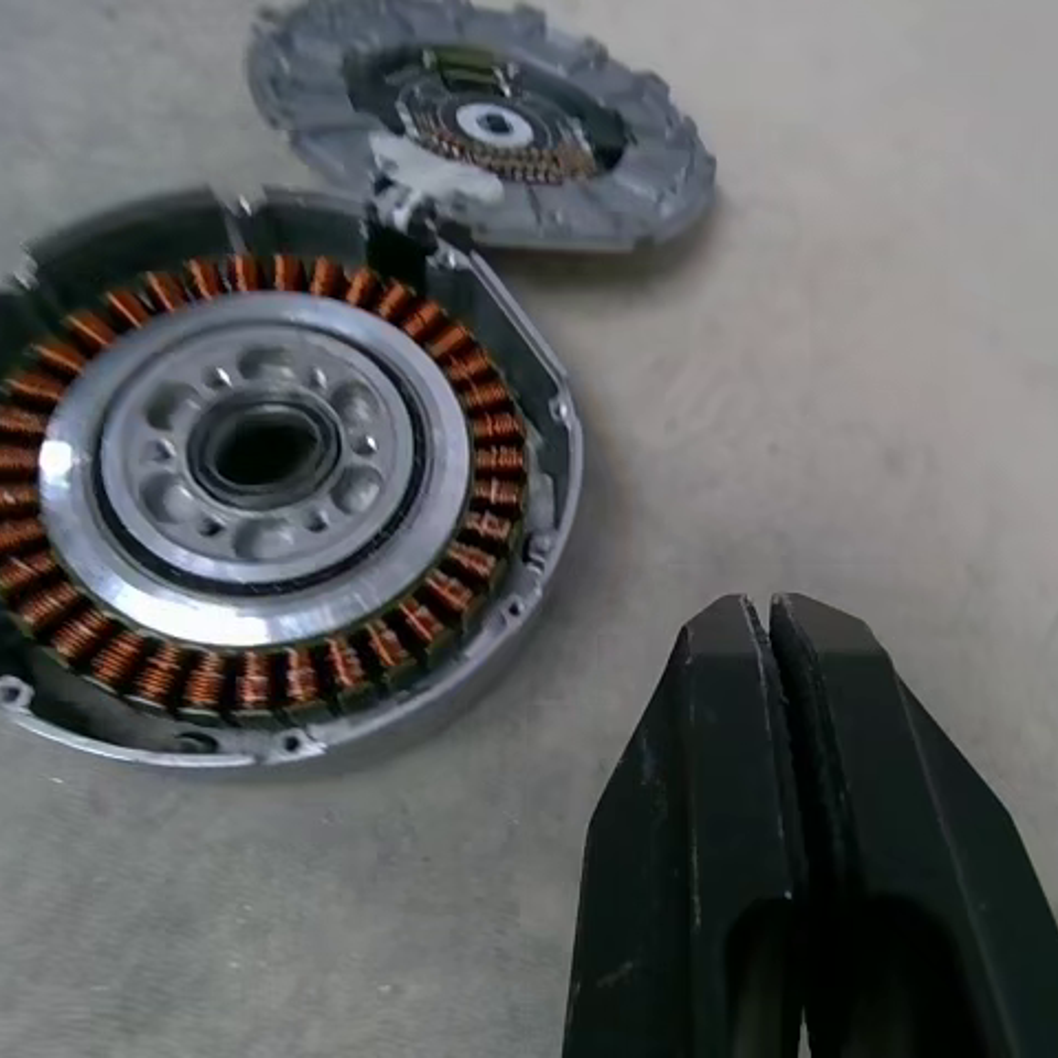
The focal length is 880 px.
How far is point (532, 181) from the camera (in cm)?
16.7
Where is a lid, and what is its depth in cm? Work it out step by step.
Pixel: (483, 115)
Endpoints: (256, 100), (704, 147)
Size in pixels = √((704 − 256)² + (147 − 100)²) = 450 px
True size ≈ 9.2 cm
Depth = focal length × true size / size in pixels = 880 × 9.2 / 450 = 18.0 cm
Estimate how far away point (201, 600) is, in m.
0.118
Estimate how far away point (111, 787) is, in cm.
12.3
